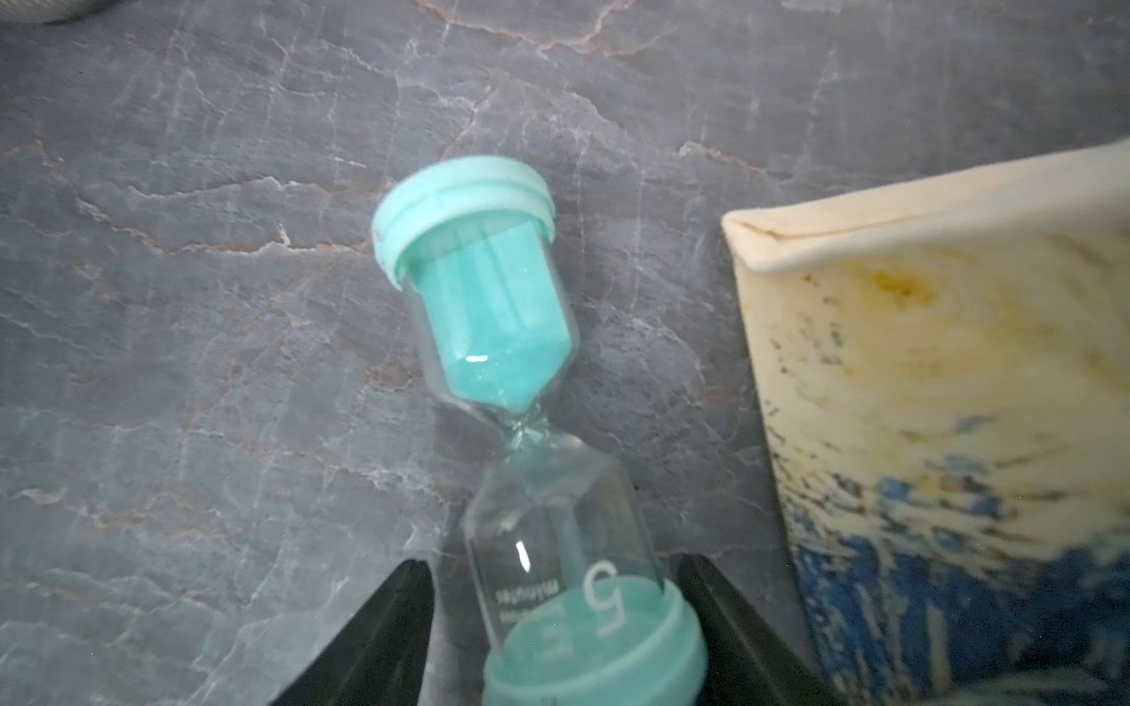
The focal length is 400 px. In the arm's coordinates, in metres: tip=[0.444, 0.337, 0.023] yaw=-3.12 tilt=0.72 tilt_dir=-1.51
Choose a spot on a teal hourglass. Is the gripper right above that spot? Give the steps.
Teal hourglass: at (489, 318)
Going straight down, the gripper lands at: (557, 577)
Error right in the picture ≈ -0.014 m
Error up in the picture ≈ 0.053 m
Picture right, in the arm's axes = (cos(yaw), sin(yaw)) = (cos(-3.12), sin(-3.12)) = (-1.000, -0.022)
Picture up, in the arm's axes = (-sin(yaw), cos(yaw)) = (0.022, -1.000)
Move = error right · picture right + error up · picture up = -0.014 · (-1.000, -0.022) + 0.053 · (0.022, -1.000) = (0.015, -0.053) m
Target = tip + move = (0.444, 0.337) + (0.015, -0.053) = (0.459, 0.284) m
Distance to move = √(0.015² + (-0.053)²) = 0.055 m
Lined up (within 0.02 m)? 0.055 ≥ 0.02, so no
